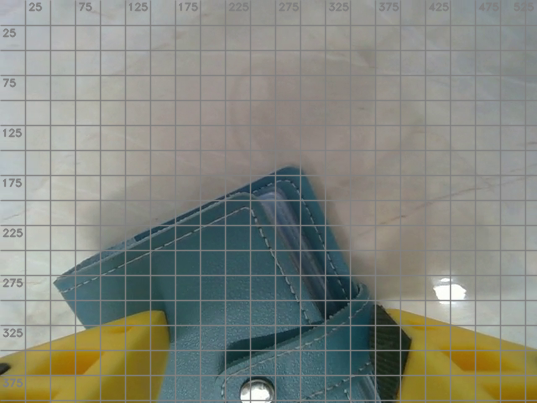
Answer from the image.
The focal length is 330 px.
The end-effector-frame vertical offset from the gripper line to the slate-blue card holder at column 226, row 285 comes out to 1.4 centimeters up.
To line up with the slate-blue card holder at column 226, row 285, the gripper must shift left.
